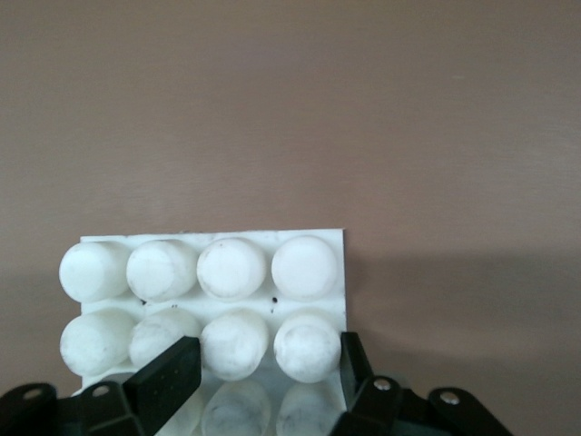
How far does the surface at x=93, y=316 lie from the point of view of this shot in meters? Digits only. 0.151
Work out how far the surface at x=170, y=24 is from the camera's viewpoint. I need it in meters. Digits only. 0.174
Checking: how far is the surface at x=214, y=299 from the surface at x=266, y=234 in meters? Digits only. 0.036
i need the depth for the surface at x=430, y=92
I need it in meters. Digits only. 0.158
Along the viewing direction, how far away is the surface at x=214, y=299 in meters? Digits only. 0.146
What distance separates the surface at x=341, y=133 from the camera in meters? Digits only. 0.162
Determine the distance from the surface at x=430, y=92 to the surface at x=341, y=133. I need it in meters. Digits only. 0.044
Find the depth of the surface at x=266, y=234. I need it in meters. Digits only. 0.159
